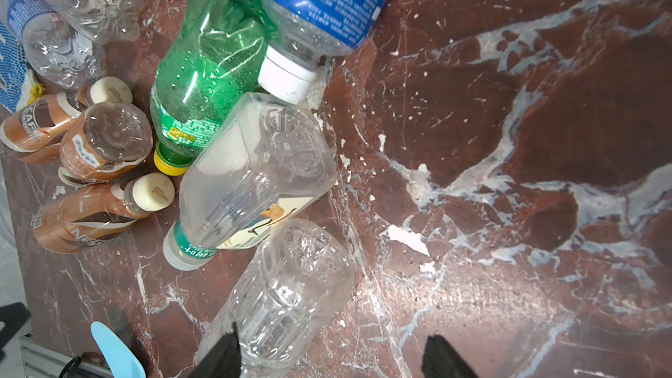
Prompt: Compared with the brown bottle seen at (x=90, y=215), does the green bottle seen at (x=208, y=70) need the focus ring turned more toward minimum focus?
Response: Yes

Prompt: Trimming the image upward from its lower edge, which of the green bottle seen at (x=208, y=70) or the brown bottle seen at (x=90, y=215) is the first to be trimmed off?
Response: The brown bottle

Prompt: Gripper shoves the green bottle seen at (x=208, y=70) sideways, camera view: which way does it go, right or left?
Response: Left

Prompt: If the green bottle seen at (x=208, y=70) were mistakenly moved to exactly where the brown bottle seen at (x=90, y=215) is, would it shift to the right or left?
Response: Left

